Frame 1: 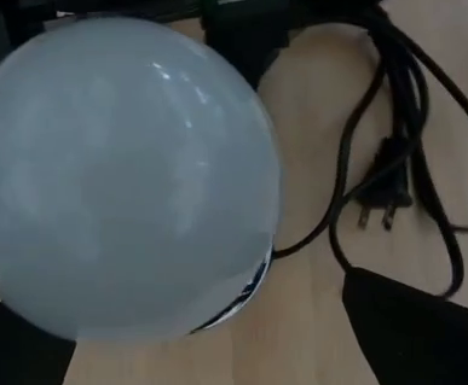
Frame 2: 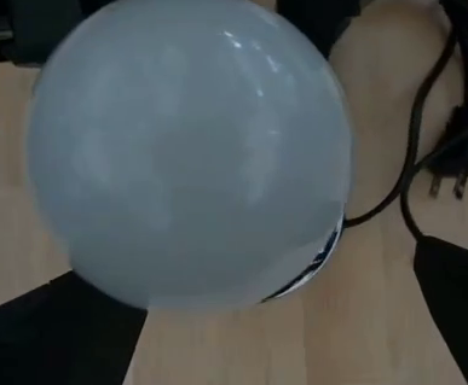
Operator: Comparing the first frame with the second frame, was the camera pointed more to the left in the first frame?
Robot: no
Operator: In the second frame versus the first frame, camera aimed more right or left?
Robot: left
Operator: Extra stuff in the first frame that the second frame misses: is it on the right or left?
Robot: right
